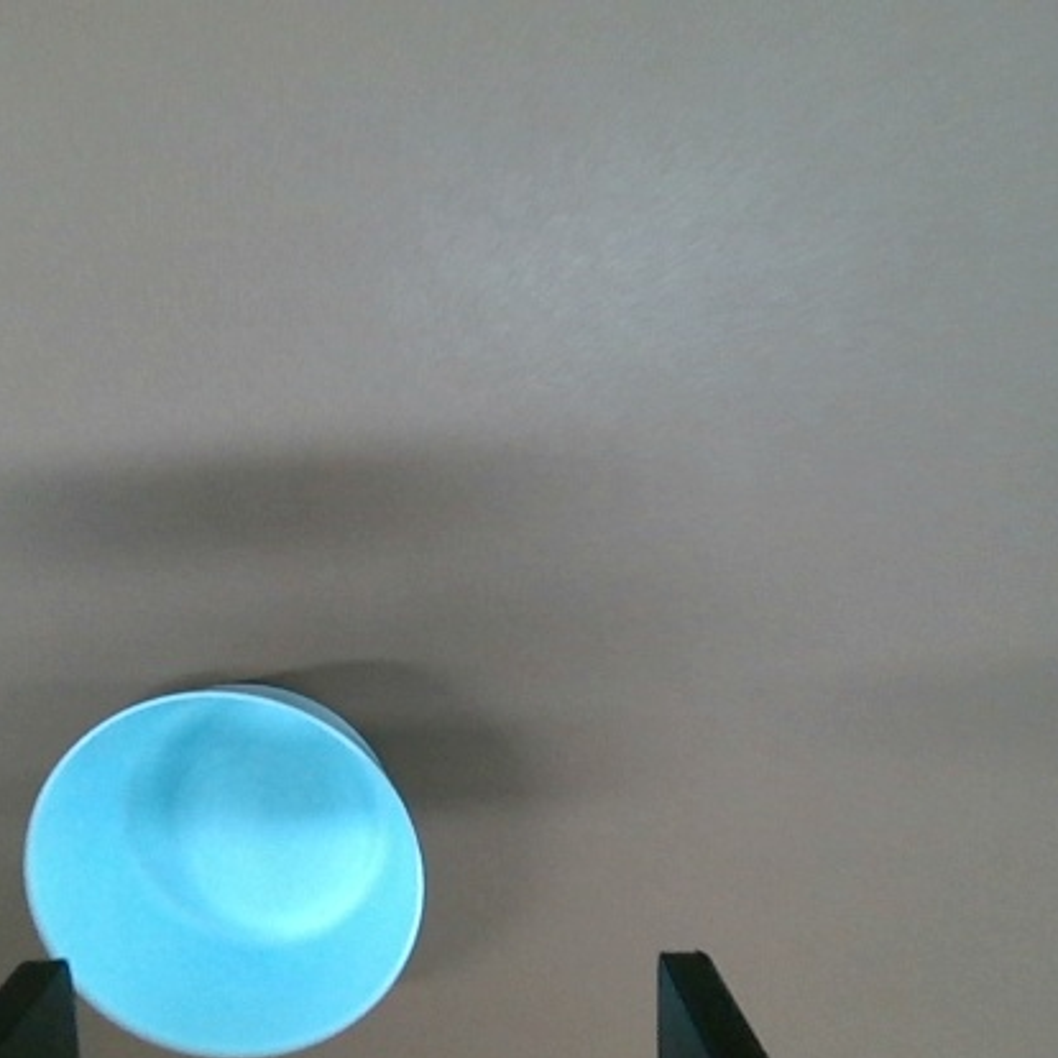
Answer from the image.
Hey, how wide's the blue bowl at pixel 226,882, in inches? About 4.7 inches.
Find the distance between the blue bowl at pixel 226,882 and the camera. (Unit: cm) About 35.0 centimetres.
